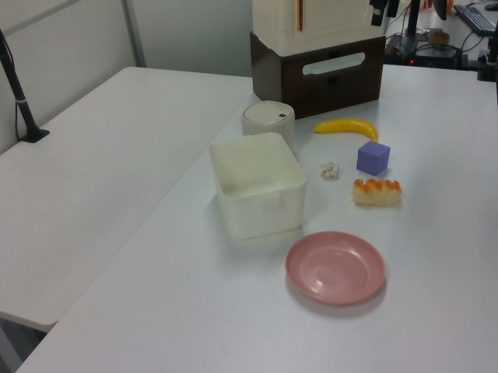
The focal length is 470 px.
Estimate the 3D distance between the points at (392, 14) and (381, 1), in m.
0.13
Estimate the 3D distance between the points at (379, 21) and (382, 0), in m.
0.05
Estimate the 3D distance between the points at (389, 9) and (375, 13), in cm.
10.0
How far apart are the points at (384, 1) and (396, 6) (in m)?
0.10
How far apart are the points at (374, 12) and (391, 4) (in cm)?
10.0
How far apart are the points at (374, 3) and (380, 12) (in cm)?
2.8
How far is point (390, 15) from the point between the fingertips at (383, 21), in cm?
4.4
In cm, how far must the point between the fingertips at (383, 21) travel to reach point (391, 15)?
4.4
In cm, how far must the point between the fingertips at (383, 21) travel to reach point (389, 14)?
4.5
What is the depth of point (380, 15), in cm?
102.0
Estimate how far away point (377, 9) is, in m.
1.01
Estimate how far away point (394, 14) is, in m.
1.09
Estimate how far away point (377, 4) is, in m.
0.99
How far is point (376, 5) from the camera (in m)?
0.99
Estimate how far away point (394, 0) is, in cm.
108.0
